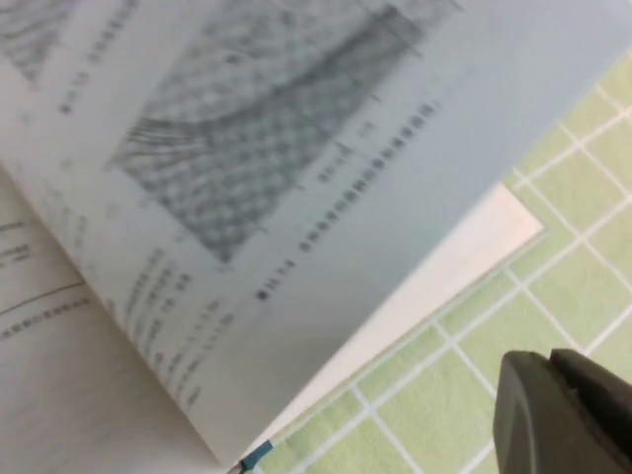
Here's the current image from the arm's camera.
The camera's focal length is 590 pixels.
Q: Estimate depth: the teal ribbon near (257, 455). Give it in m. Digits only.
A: 0.219
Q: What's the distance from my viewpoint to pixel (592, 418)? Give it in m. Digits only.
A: 0.087
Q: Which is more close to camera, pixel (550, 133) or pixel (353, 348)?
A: pixel (353, 348)
